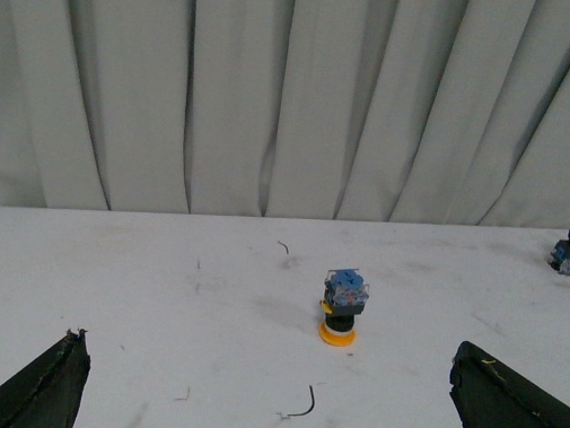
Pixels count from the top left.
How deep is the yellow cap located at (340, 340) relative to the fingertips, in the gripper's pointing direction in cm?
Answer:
27.3
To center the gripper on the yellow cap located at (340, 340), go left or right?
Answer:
right
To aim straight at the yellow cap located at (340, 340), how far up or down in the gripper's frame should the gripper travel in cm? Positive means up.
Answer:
-25.0
